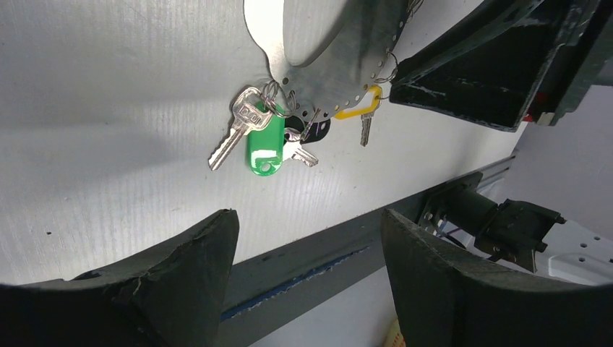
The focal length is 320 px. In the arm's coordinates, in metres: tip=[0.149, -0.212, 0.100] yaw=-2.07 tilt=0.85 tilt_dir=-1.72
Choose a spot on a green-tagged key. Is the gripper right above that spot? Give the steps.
Green-tagged key: at (264, 147)
Going straight down, the gripper lands at: (226, 162)
Error right in the picture: about 0.023 m
Error up in the picture: about 0.004 m
Picture right, in the arm's axes = (cos(yaw), sin(yaw)) = (cos(-2.07), sin(-2.07)) = (-0.479, -0.878)
Picture up, in the arm's axes = (-sin(yaw), cos(yaw)) = (0.878, -0.479)
Move = error right * picture right + error up * picture up = 0.023 * (-0.479, -0.878) + 0.004 * (0.878, -0.479) = (-0.008, -0.022) m
New position = tip + move = (0.149, -0.212) + (-0.008, -0.022) = (0.141, -0.234) m
Distance to move = sqrt((-0.008)^2 + (-0.022)^2) = 0.023 m
Lined up (within 0.02 m)? 0.023 >= 0.02, so no
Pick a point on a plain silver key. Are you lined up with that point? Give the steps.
Plain silver key: at (251, 119)
Going straight down, the gripper lands at: (226, 162)
Error right in the picture: about 0.017 m
Error up in the picture: about 0.024 m
Picture right, in the arm's axes = (cos(yaw), sin(yaw)) = (cos(-2.07), sin(-2.07)) = (-0.479, -0.878)
Picture up, in the arm's axes = (-sin(yaw), cos(yaw)) = (0.878, -0.479)
Move = error right * picture right + error up * picture up = 0.017 * (-0.479, -0.878) + 0.024 * (0.878, -0.479) = (0.013, -0.026) m
New position = tip + move = (0.149, -0.212) + (0.013, -0.026) = (0.162, -0.238) m
Distance to move = sqrt(0.013^2 + (-0.026)^2) = 0.029 m
Lined up (within 0.02 m)? 0.029 >= 0.02, so no
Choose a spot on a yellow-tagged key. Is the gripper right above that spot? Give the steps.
Yellow-tagged key: at (350, 112)
Going straight down, the gripper lands at: (226, 162)
Error right in the picture: about 0.103 m
Error up in the picture: about 0.004 m
Picture right, in the arm's axes = (cos(yaw), sin(yaw)) = (cos(-2.07), sin(-2.07)) = (-0.479, -0.878)
Picture up, in the arm's axes = (-sin(yaw), cos(yaw)) = (0.878, -0.479)
Move = error right * picture right + error up * picture up = 0.103 * (-0.479, -0.878) + 0.004 * (0.878, -0.479) = (-0.046, -0.092) m
New position = tip + move = (0.149, -0.212) + (-0.046, -0.092) = (0.103, -0.304) m
Distance to move = sqrt((-0.046)^2 + (-0.092)^2) = 0.103 m
Lined up (within 0.02 m)? 0.103 >= 0.02, so no
